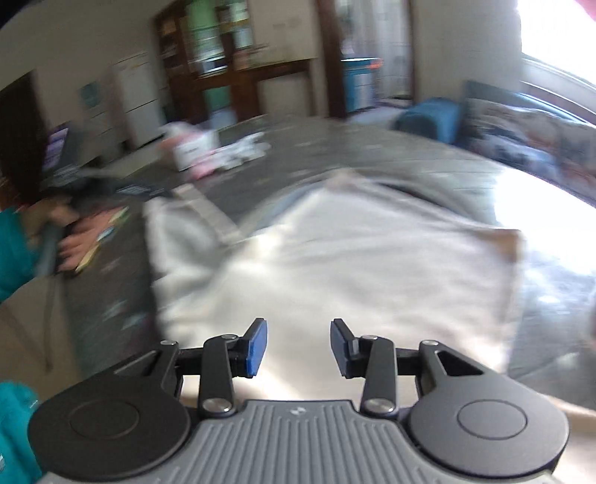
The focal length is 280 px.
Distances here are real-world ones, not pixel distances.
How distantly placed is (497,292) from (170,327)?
0.999 feet

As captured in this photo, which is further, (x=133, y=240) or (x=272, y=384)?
(x=133, y=240)

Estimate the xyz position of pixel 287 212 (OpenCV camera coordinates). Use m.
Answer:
(-0.012, -0.056, 0.343)

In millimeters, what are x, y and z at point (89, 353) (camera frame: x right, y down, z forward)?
(-220, 101, 219)

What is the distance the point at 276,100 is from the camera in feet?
7.760

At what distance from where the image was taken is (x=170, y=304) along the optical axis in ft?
0.817

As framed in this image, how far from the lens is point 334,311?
0.232 m

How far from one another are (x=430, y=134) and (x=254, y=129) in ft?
2.693

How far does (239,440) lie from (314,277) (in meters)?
0.221

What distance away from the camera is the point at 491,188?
0.349m

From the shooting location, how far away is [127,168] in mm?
2911

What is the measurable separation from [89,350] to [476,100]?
76.23 inches

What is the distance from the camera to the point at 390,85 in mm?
3426

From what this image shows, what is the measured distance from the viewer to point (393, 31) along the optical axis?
2.878m

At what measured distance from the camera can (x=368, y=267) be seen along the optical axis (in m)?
0.265

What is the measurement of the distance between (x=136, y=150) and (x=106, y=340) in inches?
162.98

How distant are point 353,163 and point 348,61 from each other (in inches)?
107.34

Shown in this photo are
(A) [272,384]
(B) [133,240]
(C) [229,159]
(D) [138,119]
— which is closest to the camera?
(A) [272,384]

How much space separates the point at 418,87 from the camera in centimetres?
156.4

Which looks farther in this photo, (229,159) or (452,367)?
(229,159)

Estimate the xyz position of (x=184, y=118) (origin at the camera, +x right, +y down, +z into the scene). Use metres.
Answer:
(-1.638, -2.025, 3.413)

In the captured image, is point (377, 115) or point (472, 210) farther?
point (377, 115)

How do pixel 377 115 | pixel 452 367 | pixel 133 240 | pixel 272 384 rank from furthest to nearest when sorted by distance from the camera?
pixel 377 115 → pixel 133 240 → pixel 272 384 → pixel 452 367
